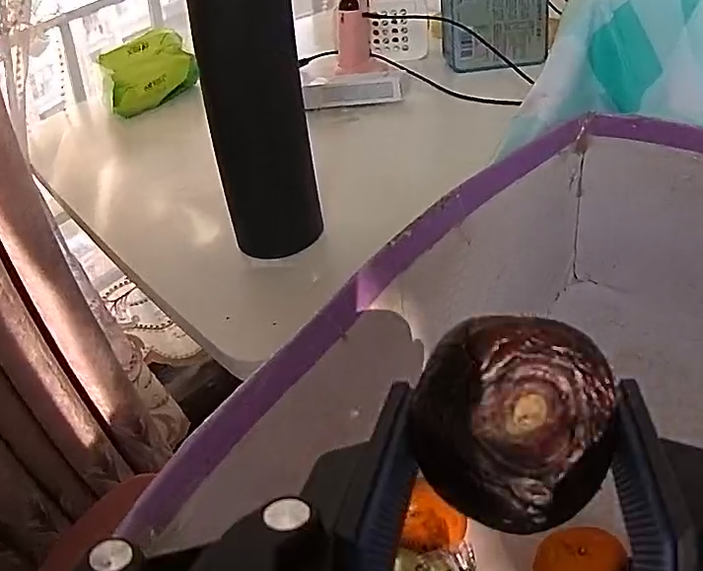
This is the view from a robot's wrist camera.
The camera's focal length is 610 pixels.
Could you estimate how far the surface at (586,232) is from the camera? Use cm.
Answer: 34.2 centimeters
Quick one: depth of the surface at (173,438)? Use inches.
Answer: 39.4 inches
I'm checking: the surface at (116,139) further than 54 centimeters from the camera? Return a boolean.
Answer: true
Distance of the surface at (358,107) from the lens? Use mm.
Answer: 627 millimeters
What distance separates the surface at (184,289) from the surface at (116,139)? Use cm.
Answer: 35.9 centimeters
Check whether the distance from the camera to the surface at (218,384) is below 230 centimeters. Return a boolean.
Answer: true
